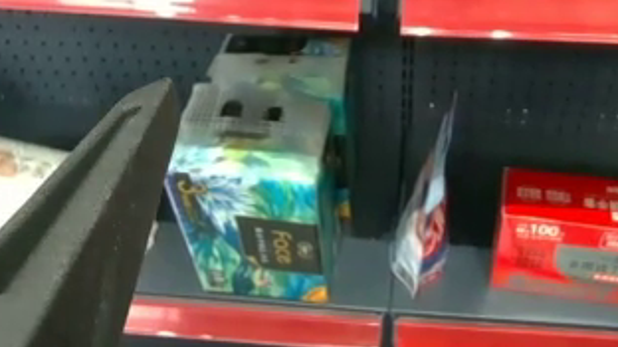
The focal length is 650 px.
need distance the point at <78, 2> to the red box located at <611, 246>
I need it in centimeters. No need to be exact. 50 cm
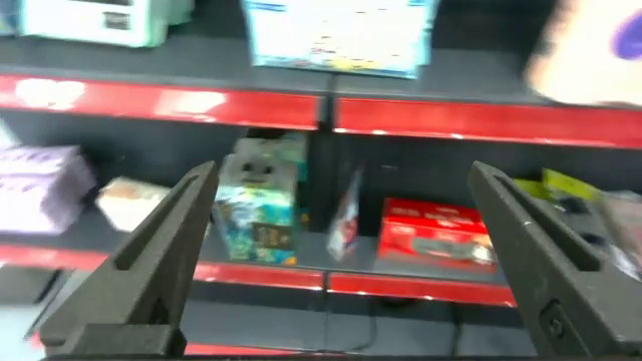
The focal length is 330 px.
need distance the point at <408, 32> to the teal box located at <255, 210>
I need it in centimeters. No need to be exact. 35 cm
